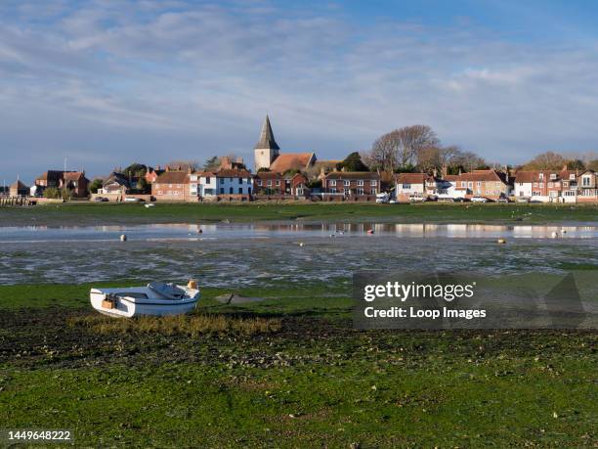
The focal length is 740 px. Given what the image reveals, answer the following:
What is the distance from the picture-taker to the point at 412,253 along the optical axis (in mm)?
43188

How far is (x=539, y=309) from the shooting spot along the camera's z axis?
23.1 m

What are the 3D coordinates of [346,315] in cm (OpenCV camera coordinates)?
(142, 273, 2211)

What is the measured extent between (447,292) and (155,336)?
10006mm

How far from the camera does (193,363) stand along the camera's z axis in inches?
593

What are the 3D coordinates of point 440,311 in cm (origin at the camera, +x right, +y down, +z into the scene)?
(399, 246, 2081)

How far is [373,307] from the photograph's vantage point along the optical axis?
23.7 metres

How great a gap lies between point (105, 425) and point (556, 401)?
23.8 feet

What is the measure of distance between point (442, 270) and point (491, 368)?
20.6m

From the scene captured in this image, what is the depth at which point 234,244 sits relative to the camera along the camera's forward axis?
49344mm

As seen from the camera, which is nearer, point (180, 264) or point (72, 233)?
point (180, 264)

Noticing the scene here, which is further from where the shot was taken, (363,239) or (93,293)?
(363,239)

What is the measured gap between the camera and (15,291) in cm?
2700

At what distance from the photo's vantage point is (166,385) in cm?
1310

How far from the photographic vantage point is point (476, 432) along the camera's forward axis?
1061 centimetres

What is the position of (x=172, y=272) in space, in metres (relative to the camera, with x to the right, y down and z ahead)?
(-5.79, 2.19, 33.66)

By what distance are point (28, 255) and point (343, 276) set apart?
18435 mm

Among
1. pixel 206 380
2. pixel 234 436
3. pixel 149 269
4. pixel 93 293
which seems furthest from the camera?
pixel 149 269

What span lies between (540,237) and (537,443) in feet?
161

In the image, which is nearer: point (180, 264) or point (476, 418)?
point (476, 418)

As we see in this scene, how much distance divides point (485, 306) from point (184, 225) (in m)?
53.1

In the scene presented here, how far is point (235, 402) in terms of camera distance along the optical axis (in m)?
12.1

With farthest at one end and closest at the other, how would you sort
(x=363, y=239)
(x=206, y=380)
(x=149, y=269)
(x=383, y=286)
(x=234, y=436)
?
(x=363, y=239), (x=149, y=269), (x=383, y=286), (x=206, y=380), (x=234, y=436)
